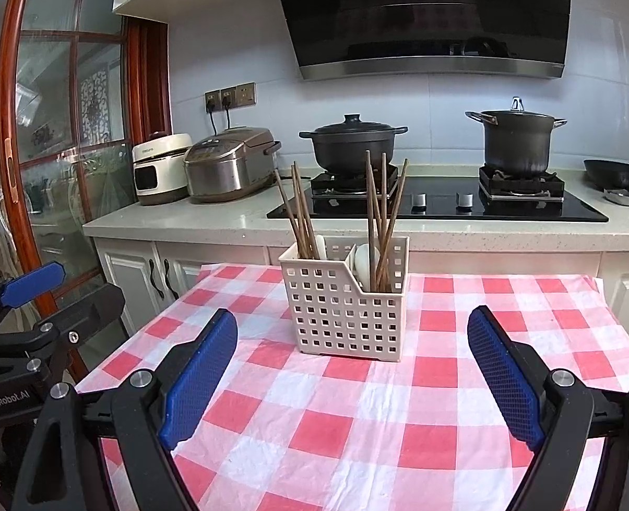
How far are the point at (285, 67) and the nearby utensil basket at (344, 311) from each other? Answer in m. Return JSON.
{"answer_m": 1.063}

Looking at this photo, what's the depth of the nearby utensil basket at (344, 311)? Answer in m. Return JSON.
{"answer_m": 0.385}

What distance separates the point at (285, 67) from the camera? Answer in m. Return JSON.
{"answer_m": 1.086}

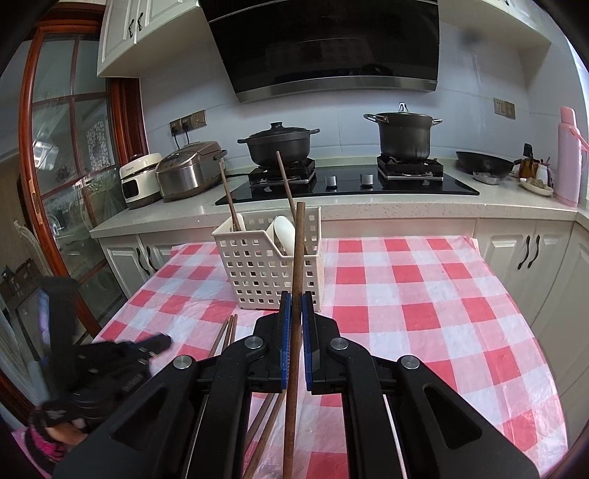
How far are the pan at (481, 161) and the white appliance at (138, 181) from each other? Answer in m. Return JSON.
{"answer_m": 1.529}

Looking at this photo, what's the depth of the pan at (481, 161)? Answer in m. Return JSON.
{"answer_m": 0.672}

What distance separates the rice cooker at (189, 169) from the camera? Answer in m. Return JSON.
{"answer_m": 0.795}

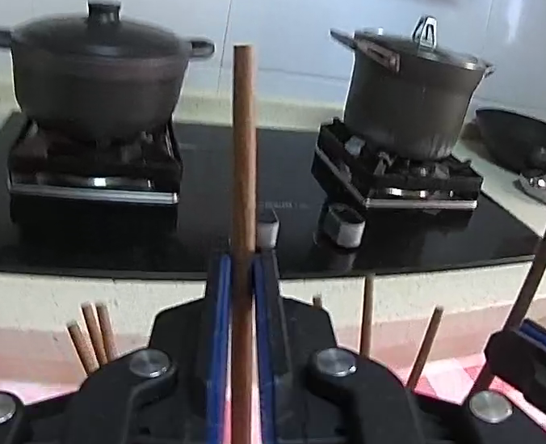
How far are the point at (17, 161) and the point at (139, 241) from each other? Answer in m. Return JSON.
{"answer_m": 0.177}

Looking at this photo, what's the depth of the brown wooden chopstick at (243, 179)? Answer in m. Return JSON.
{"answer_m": 0.133}

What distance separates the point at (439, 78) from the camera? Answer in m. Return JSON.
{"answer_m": 0.633}

